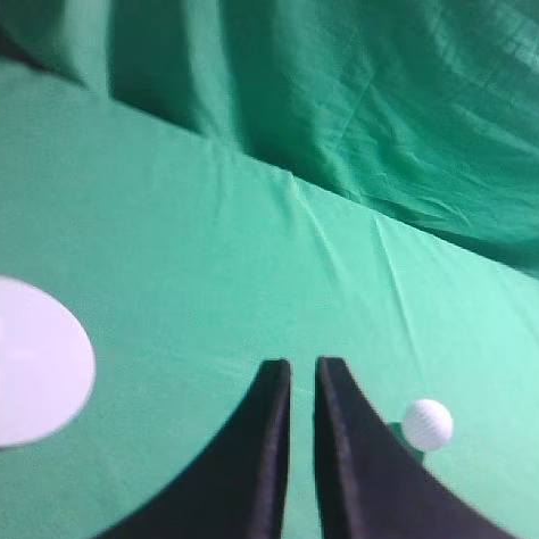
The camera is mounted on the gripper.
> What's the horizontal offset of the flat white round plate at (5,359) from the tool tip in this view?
Left by 176 mm.
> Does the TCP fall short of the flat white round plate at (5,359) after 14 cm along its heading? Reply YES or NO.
YES.
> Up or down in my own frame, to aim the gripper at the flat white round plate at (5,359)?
Down.
